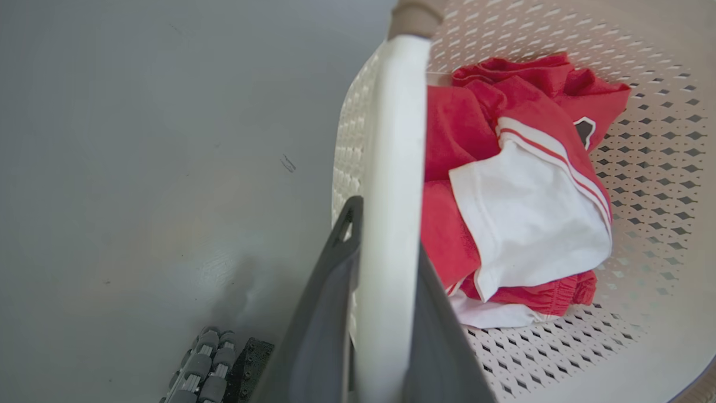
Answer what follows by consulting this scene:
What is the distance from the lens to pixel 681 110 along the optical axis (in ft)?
0.57

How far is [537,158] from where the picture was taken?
5.90 inches

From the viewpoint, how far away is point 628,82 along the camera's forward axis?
189 mm

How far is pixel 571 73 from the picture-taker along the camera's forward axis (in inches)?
7.10

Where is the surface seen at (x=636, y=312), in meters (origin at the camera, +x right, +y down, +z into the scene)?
(0.205, 0.082, 0.200)

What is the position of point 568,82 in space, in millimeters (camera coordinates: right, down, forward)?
(142, -81, 183)

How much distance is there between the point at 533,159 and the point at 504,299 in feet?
0.33

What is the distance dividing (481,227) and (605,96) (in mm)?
138

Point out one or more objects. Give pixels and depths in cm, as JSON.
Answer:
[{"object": "laundry basket", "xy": [664, 133], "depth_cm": 18.9}]

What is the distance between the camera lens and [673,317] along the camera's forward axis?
0.596 ft

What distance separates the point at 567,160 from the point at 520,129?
34mm

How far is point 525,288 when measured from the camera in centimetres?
18.9

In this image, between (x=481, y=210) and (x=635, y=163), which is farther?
(x=635, y=163)

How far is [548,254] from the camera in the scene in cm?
17.2

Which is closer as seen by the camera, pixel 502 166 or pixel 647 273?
pixel 502 166

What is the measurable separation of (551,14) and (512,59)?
0.04 m

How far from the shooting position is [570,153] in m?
0.16
